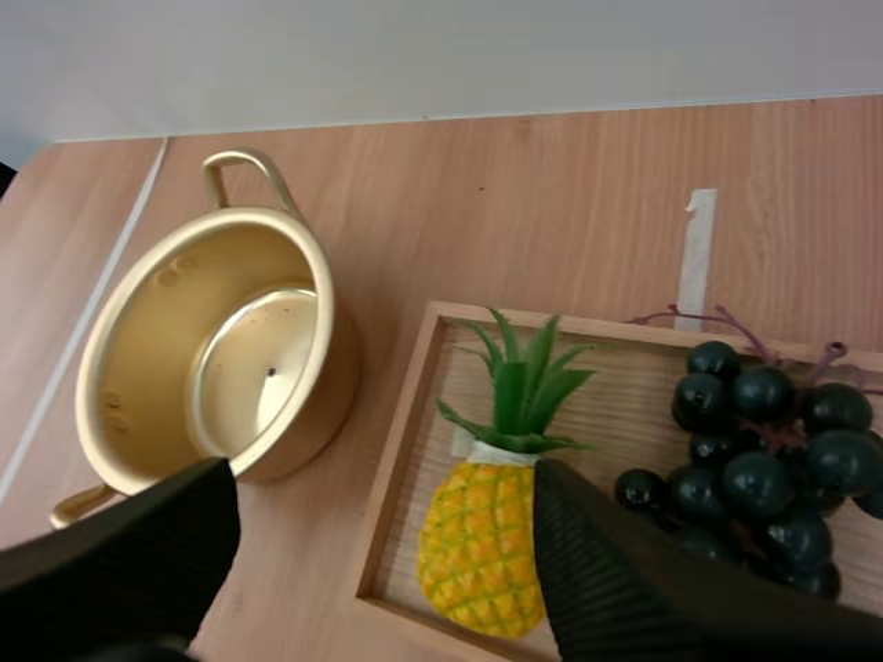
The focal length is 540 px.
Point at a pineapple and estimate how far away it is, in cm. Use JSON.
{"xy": [476, 568], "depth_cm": 19.3}
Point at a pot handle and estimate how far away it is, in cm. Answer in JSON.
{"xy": [75, 506], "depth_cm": 25.5}
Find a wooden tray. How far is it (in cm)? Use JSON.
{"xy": [617, 413], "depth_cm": 25.1}
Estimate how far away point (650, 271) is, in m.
0.280
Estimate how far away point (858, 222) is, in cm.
25.2
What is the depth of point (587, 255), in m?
0.297
